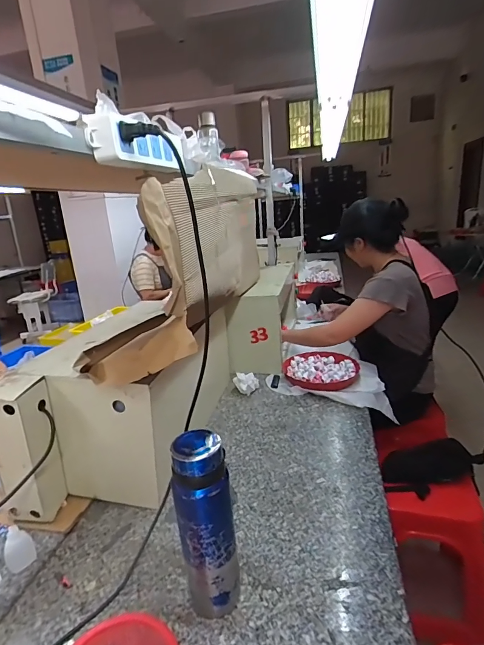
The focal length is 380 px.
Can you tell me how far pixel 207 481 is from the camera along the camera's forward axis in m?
0.500

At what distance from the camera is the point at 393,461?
1252 millimetres

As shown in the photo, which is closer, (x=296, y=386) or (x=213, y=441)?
(x=213, y=441)

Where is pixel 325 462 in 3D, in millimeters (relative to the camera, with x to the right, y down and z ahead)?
(188, 316, 844)

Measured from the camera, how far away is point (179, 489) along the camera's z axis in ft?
1.640

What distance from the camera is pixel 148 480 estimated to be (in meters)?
0.752

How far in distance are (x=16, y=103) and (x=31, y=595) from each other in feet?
3.221

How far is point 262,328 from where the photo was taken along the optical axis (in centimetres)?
126.0

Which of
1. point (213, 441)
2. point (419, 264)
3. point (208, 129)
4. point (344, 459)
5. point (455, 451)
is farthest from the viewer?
point (419, 264)

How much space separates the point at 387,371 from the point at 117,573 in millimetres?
1133

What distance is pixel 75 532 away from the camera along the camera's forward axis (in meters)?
0.722

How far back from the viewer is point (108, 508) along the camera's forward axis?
0.781 metres

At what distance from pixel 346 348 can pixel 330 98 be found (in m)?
1.016

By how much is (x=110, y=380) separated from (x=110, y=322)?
0.367 m

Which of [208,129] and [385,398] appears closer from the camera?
[385,398]

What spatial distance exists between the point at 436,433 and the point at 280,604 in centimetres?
100.3

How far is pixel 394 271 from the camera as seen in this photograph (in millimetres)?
1241

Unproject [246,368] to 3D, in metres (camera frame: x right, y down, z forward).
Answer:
(0.016, 0.161, 1.301)

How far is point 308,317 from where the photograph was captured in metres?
1.865

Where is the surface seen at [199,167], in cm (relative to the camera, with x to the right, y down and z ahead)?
(-9.1, -33.1, 80.0)

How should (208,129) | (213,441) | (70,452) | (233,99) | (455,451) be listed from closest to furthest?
(213,441), (70,452), (455,451), (208,129), (233,99)

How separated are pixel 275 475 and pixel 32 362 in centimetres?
57.0

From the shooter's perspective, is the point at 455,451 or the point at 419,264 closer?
the point at 455,451
